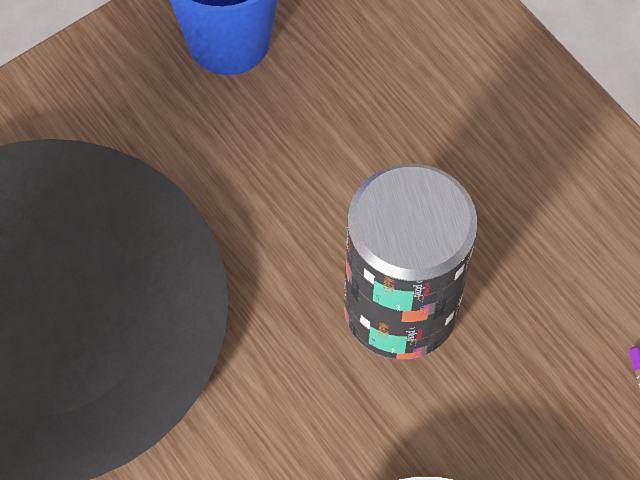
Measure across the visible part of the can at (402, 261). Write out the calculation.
Actual size ≈ 6.4 cm
Endpoints: (346, 259), (468, 264)
Size in the image = sqrt((468 - 346)^2 + (264 - 259)^2) = 122 px
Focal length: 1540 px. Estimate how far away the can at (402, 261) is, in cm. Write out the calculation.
Depth = focal length * actual size / size in the image = 1540 * 6.4 / 122 = 80.8 cm
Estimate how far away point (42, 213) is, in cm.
90.9
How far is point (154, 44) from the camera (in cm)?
96.5
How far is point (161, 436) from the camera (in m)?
0.84
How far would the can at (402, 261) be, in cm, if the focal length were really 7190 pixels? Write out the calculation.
Depth = focal length * actual size / size in the image = 7190 * 6.4 / 122 = 377.2 cm
